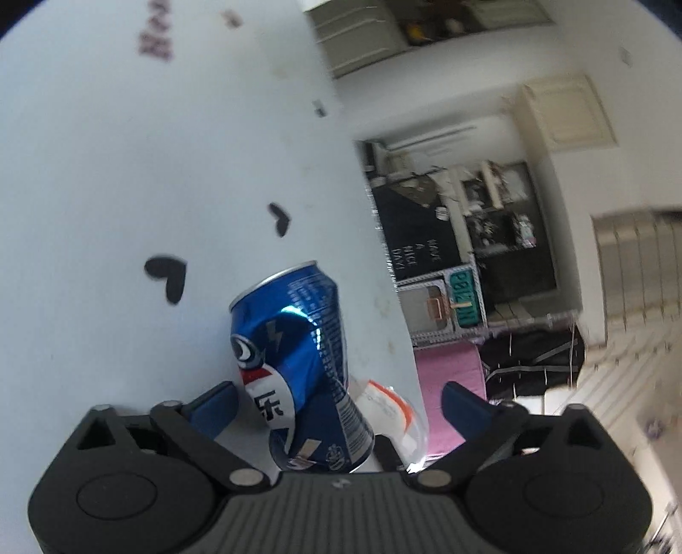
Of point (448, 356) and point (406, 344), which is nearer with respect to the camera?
point (406, 344)

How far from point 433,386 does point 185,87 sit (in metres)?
1.815

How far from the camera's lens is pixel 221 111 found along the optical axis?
179 mm

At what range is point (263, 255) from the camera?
0.661 feet

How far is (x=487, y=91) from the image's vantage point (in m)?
1.406

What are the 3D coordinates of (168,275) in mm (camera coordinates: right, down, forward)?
(-79, -16, 131)

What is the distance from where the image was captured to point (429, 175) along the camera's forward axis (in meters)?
1.754

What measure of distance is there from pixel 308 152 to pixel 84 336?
0.271 m

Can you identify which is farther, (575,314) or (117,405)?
(575,314)

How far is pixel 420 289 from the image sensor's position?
6.066ft

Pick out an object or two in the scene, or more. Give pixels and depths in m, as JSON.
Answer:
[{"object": "dented blue soda can", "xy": [299, 367], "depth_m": 0.123}, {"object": "pale table", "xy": [107, 171], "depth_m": 0.103}]

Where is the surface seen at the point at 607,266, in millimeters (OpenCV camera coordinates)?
(1580, -257, 1360)

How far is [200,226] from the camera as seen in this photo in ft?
0.507

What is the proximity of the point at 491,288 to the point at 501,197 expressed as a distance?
643mm

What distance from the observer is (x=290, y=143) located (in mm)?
260

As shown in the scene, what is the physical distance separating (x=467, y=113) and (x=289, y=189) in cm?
208.8

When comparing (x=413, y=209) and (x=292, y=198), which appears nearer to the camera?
(x=292, y=198)

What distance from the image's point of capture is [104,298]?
0.326 feet
